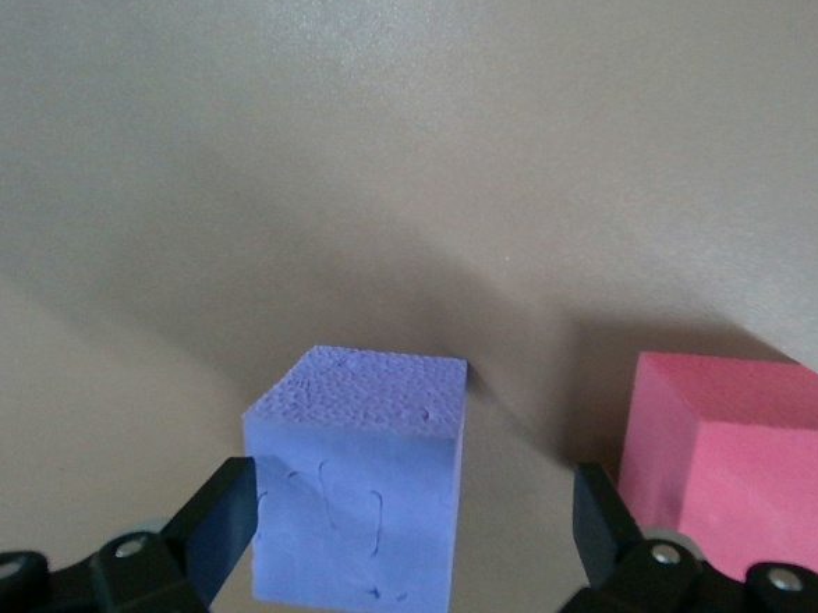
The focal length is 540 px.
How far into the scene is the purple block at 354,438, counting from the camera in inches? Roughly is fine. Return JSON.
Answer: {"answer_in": 6}
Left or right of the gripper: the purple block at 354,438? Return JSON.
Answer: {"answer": "left"}
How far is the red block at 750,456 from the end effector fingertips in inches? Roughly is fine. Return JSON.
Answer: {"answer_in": 4}
